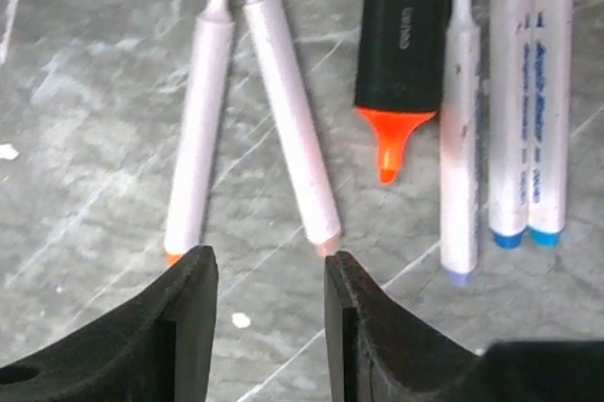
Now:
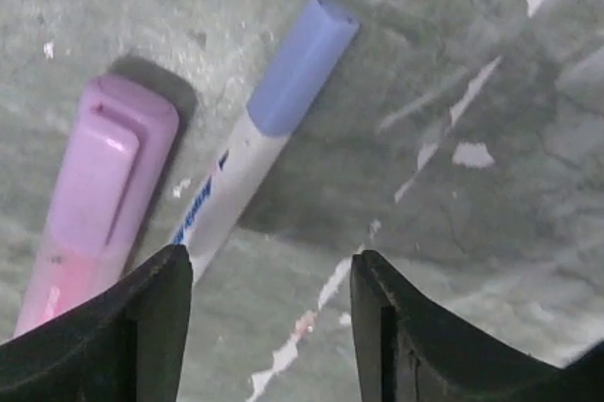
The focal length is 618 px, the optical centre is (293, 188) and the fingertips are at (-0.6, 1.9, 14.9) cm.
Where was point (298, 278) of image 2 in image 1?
out of view
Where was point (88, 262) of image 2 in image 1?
out of view
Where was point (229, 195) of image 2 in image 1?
out of view
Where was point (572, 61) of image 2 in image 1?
[34, 87]
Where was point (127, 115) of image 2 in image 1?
out of view
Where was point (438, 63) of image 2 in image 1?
out of view
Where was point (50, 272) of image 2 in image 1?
out of view
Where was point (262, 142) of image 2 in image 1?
out of view
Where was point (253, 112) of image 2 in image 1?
out of view
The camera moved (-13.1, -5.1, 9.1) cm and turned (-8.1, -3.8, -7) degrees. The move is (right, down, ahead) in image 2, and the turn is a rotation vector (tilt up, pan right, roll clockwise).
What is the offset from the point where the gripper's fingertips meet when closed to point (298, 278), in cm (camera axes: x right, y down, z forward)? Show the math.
Same point in image 1: out of view, so can't triangulate
Depth by eye: about 17.0 cm
Right of the camera = (x - centre x) * depth / focal length = (298 - 293) * 17.0 / 618 = 0.1 cm
Down from the camera = (y - centre y) * depth / focal length = (278 - 188) * 17.0 / 618 = 2.5 cm
Offset = (right, down, depth) - fingertips = (0.1, 2.5, 17.0) - (-0.6, 1.9, 14.9) = (0.7, 0.6, 2.1) cm
If I closed now, would that point be between the fingertips? no
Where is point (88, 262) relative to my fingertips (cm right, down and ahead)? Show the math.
Same point in image 1: out of view, so can't triangulate
Depth by eye: about 16.1 cm
Right of the camera = (x - centre x) * depth / focal length = (88 - 293) * 16.1 / 618 = -5.3 cm
Down from the camera = (y - centre y) * depth / focal length = (262 - 188) * 16.1 / 618 = 1.9 cm
Offset = (right, down, depth) - fingertips = (-5.3, 1.9, 16.1) - (-0.6, 1.9, 14.9) = (-4.7, 0.0, 1.2) cm
If I closed now, would that point be between the fingertips? maybe
